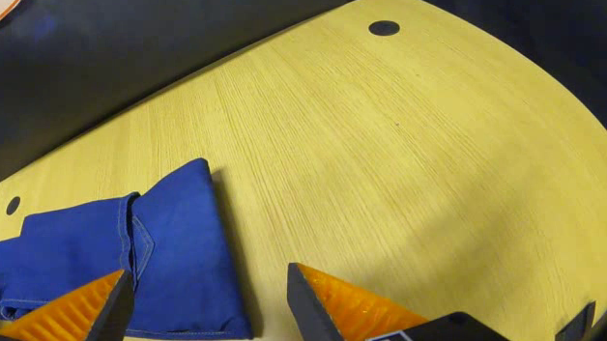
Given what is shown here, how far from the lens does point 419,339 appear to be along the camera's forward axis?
8.5cm

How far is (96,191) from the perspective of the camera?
0.427 m

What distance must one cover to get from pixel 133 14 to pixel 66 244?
430 mm

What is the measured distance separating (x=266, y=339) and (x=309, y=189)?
0.615 ft

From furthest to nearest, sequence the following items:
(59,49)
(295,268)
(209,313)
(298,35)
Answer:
(298,35) > (59,49) > (209,313) > (295,268)

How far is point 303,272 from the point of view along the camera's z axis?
149 millimetres

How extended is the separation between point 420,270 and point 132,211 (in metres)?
0.345

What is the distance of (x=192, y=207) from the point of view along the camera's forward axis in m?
0.320

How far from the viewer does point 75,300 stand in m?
0.093

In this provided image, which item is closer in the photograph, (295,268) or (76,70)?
(295,268)

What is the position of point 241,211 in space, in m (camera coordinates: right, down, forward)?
(-0.071, 0.054, 0.352)

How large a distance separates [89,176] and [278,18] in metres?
0.492

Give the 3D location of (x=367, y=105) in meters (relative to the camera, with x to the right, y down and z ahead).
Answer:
(0.087, -0.091, 0.390)

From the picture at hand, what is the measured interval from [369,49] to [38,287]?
64.2 centimetres

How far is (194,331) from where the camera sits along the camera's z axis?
0.252 metres

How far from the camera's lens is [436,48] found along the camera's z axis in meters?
0.412

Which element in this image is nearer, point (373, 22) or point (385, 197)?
point (385, 197)

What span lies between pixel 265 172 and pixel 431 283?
24.1 centimetres

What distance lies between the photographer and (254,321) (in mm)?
273

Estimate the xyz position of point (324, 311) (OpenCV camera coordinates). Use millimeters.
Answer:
(13, 65, 116)

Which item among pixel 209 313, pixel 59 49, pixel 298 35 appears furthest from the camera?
pixel 298 35

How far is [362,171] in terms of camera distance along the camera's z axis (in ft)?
1.120

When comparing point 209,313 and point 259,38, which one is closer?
point 209,313
